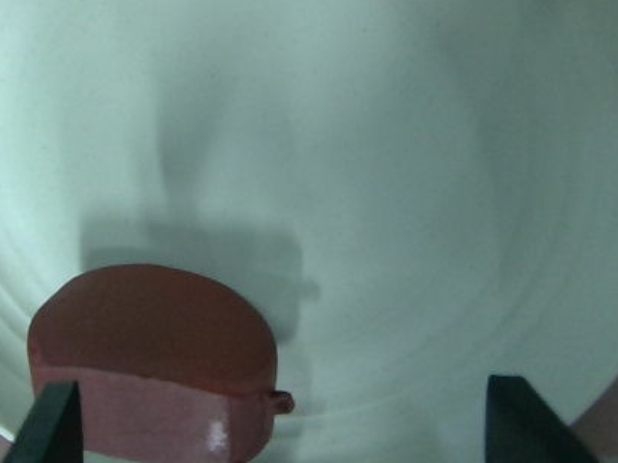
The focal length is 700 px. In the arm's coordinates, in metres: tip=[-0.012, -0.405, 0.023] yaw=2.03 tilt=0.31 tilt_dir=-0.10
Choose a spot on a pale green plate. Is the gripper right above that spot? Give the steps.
Pale green plate: pixel (343, 11)
Going straight down, the gripper lands at: (280, 389)
Gap right in the picture ≈ 0.011 m
Gap up in the picture ≈ 0.083 m
Picture right, in the arm's axes = (cos(yaw), sin(yaw)) = (cos(2.03), sin(2.03)) = (-0.443, 0.896)
Picture up, in the arm's axes = (-sin(yaw), cos(yaw)) = (-0.896, -0.443)
Move = gap right × picture right + gap up × picture up = 0.011 × (-0.443, 0.896) + 0.083 × (-0.896, -0.443) = (-0.079, -0.027) m
Goal = tip + move = (-0.012, -0.405) + (-0.079, -0.027) = (-0.091, -0.432) m
Length of the move = √((-0.079)² + (-0.027)²) = 0.083 m
Lined up (within 0.02 m)? 0.083 ≥ 0.02, so no
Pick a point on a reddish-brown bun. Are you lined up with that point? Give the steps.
Reddish-brown bun: pixel (152, 360)
Going straight down, the gripper lands at: (280, 389)
Gap right in the picture ≈ -0.028 m
Gap up in the picture ≈ 0.011 m
Picture right, in the arm's axes = (cos(yaw), sin(yaw)) = (cos(2.03), sin(2.03)) = (-0.443, 0.896)
Picture up, in the arm's axes = (-sin(yaw), cos(yaw)) = (-0.896, -0.443)
Move = gap right × picture right + gap up × picture up = -0.028 × (-0.443, 0.896) + 0.011 × (-0.896, -0.443) = (0.003, -0.030) m
Goal = tip + move = (-0.012, -0.405) + (0.003, -0.030) = (-0.009, -0.435) m
Length of the move = √(0.003² + (-0.030)²) = 0.030 m
Lined up (within 0.02 m)? 0.030 ≥ 0.02, so no
